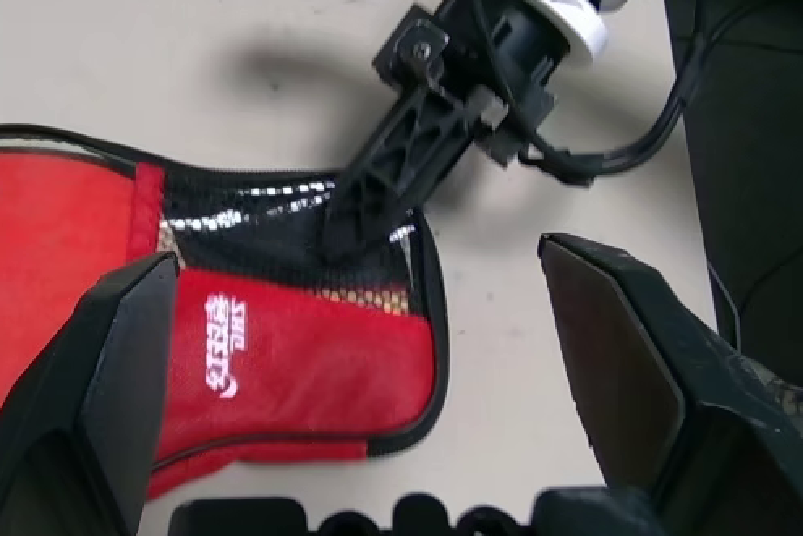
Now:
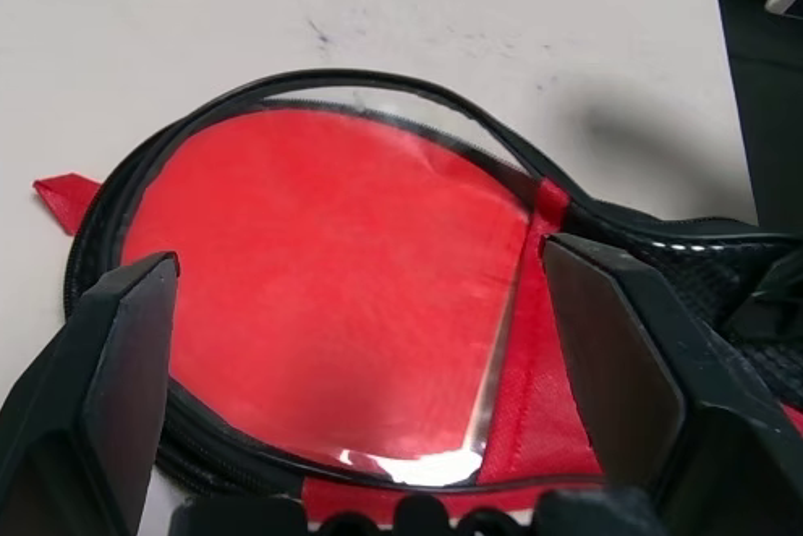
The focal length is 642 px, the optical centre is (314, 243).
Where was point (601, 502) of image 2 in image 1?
on the gripper
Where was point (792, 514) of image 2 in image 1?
on the gripper
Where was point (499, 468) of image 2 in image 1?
out of view
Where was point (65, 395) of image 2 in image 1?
on the gripper
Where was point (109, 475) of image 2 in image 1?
on the gripper
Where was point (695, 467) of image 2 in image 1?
on the gripper
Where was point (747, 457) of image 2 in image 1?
on the gripper
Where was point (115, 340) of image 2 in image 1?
on the gripper
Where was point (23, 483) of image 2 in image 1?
on the gripper
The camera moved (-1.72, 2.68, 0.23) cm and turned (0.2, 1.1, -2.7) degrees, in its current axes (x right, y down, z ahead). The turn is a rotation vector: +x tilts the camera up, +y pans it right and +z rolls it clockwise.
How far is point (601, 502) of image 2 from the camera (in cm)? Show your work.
In image 1: it moves with the camera, so can't triangulate
Estimated depth: about 6.3 cm
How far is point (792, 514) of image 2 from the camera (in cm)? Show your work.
In image 1: it moves with the camera, so can't triangulate
Estimated depth: about 6.4 cm
